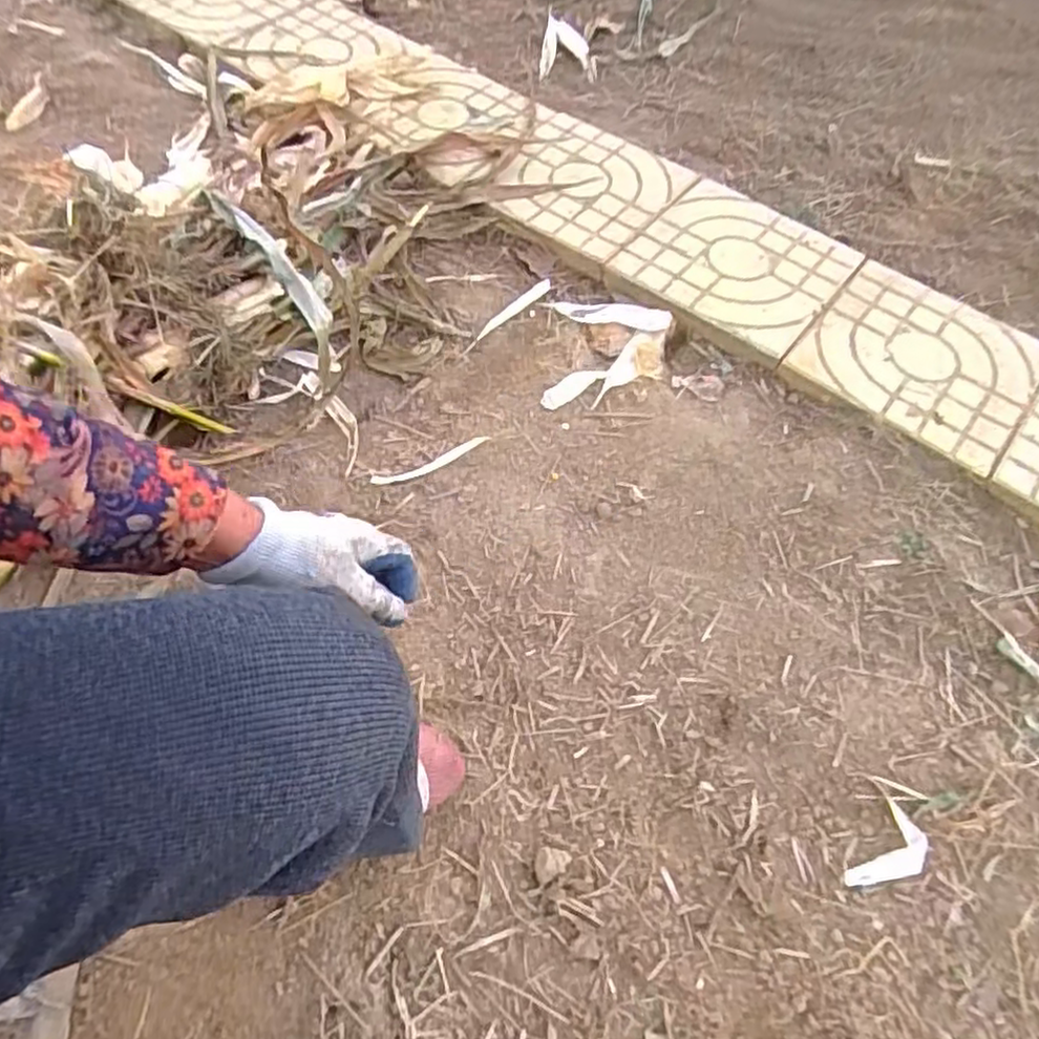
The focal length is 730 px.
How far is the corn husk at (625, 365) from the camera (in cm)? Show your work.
Edges: (552, 311), (669, 311)
Actual size ≈ 16.4 cm
Size in the image = 669 - 552 = 117 px
Depth = focal length · actual size / size in the image = 730 · 16.4 / 117 = 102.3 cm
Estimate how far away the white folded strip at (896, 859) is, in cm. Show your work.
Edges: (897, 802), (848, 887)
Actual size ≈ 9.1 cm
Size in the image = √((897 - 848)² + (887 - 802)²) = 98 px
Depth = focal length · actual size / size in the image = 730 · 9.1 / 98 = 67.8 cm
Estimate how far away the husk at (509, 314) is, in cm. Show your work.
Edges: (475, 339), (550, 282)
Actual size ≈ 13.6 cm
Size in the image = √((550 - 475)² + (339 - 282)²) = 94 px
Depth = focal length · actual size / size in the image = 730 · 13.6 / 94 = 105.6 cm
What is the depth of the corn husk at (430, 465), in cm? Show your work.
Edges: (371, 484), (490, 439)
Actual size ≈ 15.5 cm
Size in the image = √((490 - 371)² + (484 - 439)²) = 127 px
Depth = focal length · actual size / size in the image = 730 · 15.5 / 127 = 89.1 cm
